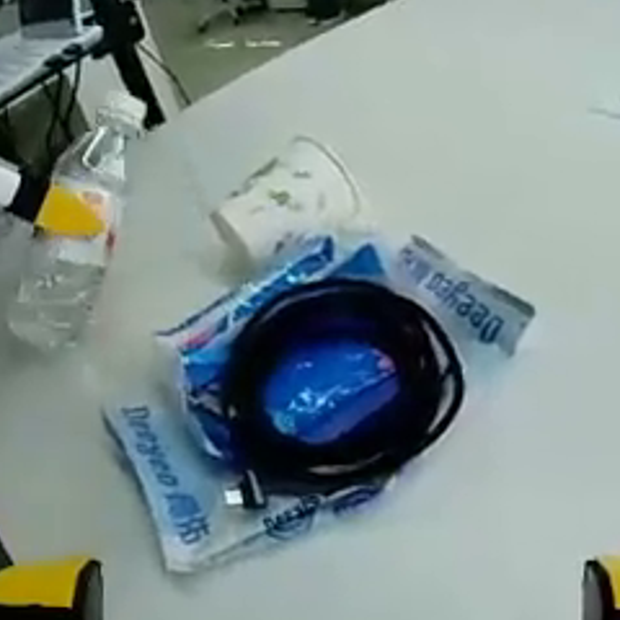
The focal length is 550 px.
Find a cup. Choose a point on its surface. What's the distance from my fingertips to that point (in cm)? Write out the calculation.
Where the fingertips would meet: pixel (375, 544), depth ≈ 12.8 cm
Cup: pixel (298, 197), depth ≈ 33.7 cm
Forward = object depth - fingertip depth = 33.7 - 12.8 = 20.9 cm
Right of the fingertips ≈ -3.1 cm
Down from the fingertips ≈ -13.3 cm
Distance = sqrt(forward^2 + right^2 + down^2) = sqrt(20.9^2 + (-3.1)^2 + (-13.3)^2) = 25.0 cm
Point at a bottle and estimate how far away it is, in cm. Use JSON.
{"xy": [63, 275], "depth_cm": 30.7}
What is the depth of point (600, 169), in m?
0.379
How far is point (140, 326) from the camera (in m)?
0.357
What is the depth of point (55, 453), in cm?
29.3
